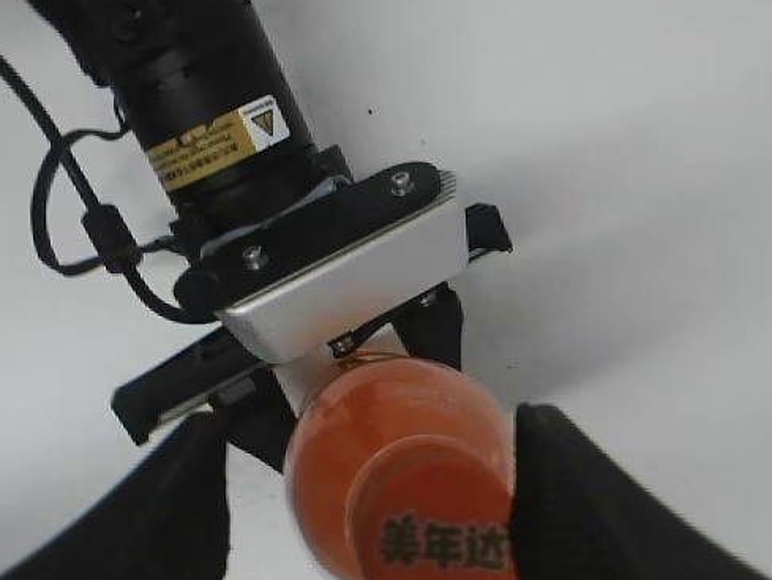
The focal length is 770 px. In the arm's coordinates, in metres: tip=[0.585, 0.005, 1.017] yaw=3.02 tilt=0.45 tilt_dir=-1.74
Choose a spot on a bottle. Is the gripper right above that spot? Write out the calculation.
Bottle: pixel (400, 457)
Going straight down, the gripper lands at: (374, 456)
Error right in the picture ≈ 0.004 m
Error up in the picture ≈ -0.001 m
Picture right, in the arm's axes = (cos(yaw), sin(yaw)) = (cos(3.02), sin(3.02)) = (-0.993, 0.121)
Picture up, in the arm's axes = (-sin(yaw), cos(yaw)) = (-0.121, -0.993)
Move = error right × picture right + error up × picture up = 0.004 × (-0.993, 0.121) + (-0.001) × (-0.121, -0.993) = (-0.004, 0.001) m
Target = tip + move = (0.585, 0.005) + (-0.004, 0.001) = (0.581, 0.006) m
Distance to move = √((-0.004)² + 0.001²) = 0.004 m
Lined up (within 0.02 m)? 0.004 < 0.02, so yes
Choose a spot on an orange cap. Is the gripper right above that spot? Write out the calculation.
Orange cap: pixel (431, 512)
Going straight down, the gripper lands at: (374, 456)
Error right in the picture ≈ 0.009 m
Error up in the picture ≈ -0.008 m
Picture right, in the arm's axes = (cos(yaw), sin(yaw)) = (cos(3.02), sin(3.02)) = (-0.993, 0.121)
Picture up, in the arm's axes = (-sin(yaw), cos(yaw)) = (-0.121, -0.993)
Move = error right × picture right + error up × picture up = 0.009 × (-0.993, 0.121) + (-0.008) × (-0.121, -0.993) = (-0.008, 0.009) m
Target = tip + move = (0.585, 0.005) + (-0.008, 0.009) = (0.577, 0.014) m
Distance to move = √((-0.008)² + 0.009²) = 0.012 m
Lined up (within 0.02 m)? 0.012 < 0.02, so yes
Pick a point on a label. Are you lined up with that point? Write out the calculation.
Label: pixel (256, 127)
Going straight down, the gripper lands at: (374, 456)
Error right in the picture ≈ -0.033 m
Error up in the picture ≈ 0.087 m
Picture right, in the arm's axes = (cos(yaw), sin(yaw)) = (cos(3.02), sin(3.02)) = (-0.993, 0.121)
Picture up, in the arm's axes = (-sin(yaw), cos(yaw)) = (-0.121, -0.993)
Move = error right × picture right + error up × picture up = -0.033 × (-0.993, 0.121) + 0.087 × (-0.121, -0.993) = (0.022, -0.090) m
Target = tip + move = (0.585, 0.005) + (0.022, -0.090) = (0.607, -0.085) m
Distance to move = √(0.022² + (-0.090)²) = 0.093 m
Lined up (within 0.02 m)? 0.093 ≥ 0.02, so no
